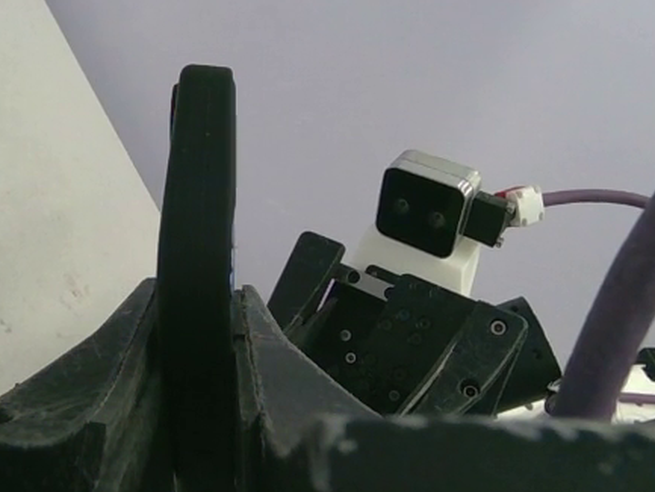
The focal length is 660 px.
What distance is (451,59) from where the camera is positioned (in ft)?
2.58

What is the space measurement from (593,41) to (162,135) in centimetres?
51.6

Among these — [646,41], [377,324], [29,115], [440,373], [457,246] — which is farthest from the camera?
[646,41]

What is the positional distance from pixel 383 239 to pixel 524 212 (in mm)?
67

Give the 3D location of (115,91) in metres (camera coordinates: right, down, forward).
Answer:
(-0.274, -0.199, 0.808)

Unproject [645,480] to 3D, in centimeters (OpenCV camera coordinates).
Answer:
(1.5, 1.1, 3.5)

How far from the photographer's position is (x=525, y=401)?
36.8cm

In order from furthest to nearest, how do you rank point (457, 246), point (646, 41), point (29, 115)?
1. point (646, 41)
2. point (29, 115)
3. point (457, 246)

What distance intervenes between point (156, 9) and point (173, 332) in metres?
0.77

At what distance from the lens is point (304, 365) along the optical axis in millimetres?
96

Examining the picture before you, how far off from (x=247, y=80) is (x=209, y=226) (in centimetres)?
72.6

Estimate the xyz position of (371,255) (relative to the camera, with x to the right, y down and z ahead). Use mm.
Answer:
(20, 4, 338)

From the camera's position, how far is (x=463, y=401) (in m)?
0.28

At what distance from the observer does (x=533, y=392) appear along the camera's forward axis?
0.37m

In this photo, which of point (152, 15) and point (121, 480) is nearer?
point (121, 480)

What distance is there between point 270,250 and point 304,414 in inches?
30.45

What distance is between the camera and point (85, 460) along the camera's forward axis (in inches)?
2.17

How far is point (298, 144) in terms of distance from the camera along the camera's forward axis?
0.81 metres

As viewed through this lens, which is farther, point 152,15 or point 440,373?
point 152,15

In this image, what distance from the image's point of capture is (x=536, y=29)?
30.46 inches

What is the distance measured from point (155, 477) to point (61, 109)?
645 mm

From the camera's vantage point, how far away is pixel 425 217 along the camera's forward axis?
326 millimetres

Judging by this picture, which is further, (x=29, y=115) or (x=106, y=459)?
(x=29, y=115)
